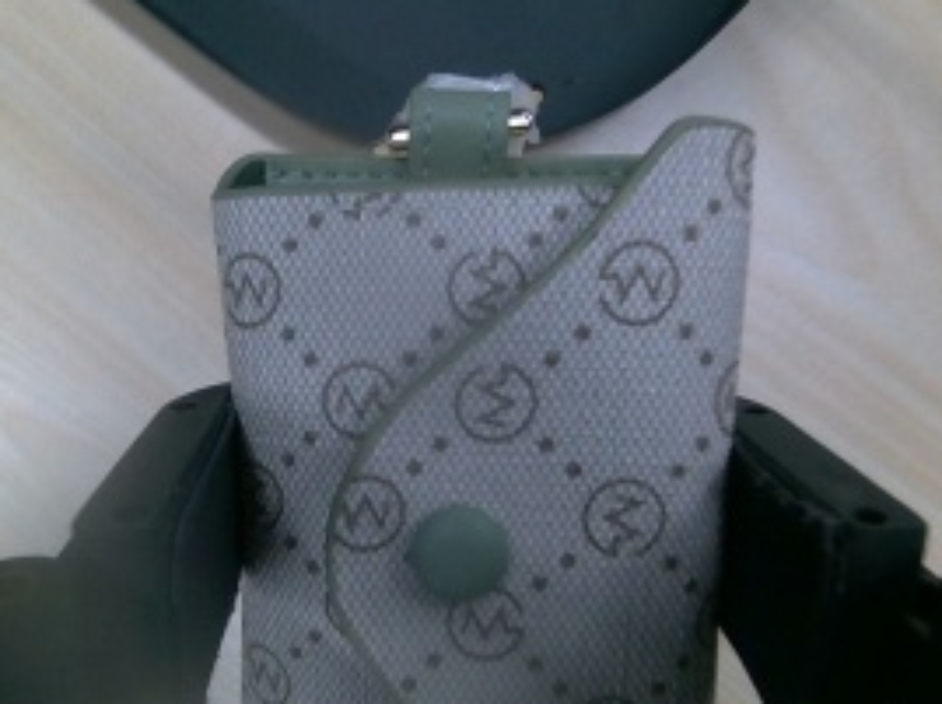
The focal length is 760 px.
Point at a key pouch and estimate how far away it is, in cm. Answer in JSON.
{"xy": [481, 299], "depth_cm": 7.3}
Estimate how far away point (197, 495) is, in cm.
7.3
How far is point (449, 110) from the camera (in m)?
0.08
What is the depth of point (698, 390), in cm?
7.1
